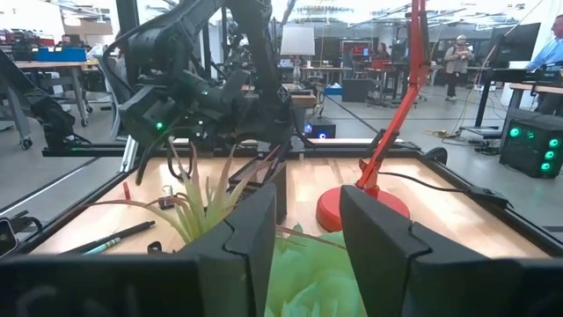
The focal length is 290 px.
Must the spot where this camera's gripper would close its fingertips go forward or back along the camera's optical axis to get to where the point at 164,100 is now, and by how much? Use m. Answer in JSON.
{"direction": "forward", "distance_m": 0.291}

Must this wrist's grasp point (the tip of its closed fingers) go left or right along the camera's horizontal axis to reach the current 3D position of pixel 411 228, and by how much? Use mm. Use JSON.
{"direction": "right", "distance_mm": 23}

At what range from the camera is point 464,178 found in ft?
1.97

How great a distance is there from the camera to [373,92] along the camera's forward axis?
5.13 metres

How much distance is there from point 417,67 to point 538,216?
255.0 cm

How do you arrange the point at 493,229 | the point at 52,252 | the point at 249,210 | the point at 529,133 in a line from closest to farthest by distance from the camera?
the point at 249,210
the point at 52,252
the point at 493,229
the point at 529,133

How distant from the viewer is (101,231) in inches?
17.15

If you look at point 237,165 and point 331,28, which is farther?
point 331,28

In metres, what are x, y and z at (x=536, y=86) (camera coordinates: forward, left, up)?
(2.471, -2.216, 0.620)

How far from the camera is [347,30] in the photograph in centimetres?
486.7

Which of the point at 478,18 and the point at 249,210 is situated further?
the point at 478,18

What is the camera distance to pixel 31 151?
12.211ft

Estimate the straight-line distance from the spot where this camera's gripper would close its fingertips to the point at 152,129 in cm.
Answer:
34.3

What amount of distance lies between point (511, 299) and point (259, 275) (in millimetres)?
55

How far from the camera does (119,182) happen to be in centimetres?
61.4

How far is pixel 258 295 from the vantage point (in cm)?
7.7

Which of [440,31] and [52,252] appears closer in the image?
[52,252]

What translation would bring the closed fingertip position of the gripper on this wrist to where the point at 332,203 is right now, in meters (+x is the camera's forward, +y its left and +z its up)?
(0.360, -0.073, -0.056)

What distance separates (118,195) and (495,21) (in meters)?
5.69

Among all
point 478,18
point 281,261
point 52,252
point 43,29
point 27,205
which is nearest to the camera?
point 281,261

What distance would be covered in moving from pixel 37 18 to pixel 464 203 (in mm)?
5417

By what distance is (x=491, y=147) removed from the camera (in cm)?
360.2

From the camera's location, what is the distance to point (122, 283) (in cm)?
3.5

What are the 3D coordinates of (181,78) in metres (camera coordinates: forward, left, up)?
(0.397, 0.139, 0.110)

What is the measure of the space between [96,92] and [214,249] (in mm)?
5457

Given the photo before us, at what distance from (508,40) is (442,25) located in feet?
5.03

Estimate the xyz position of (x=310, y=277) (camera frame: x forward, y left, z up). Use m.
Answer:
(0.144, -0.015, -0.060)
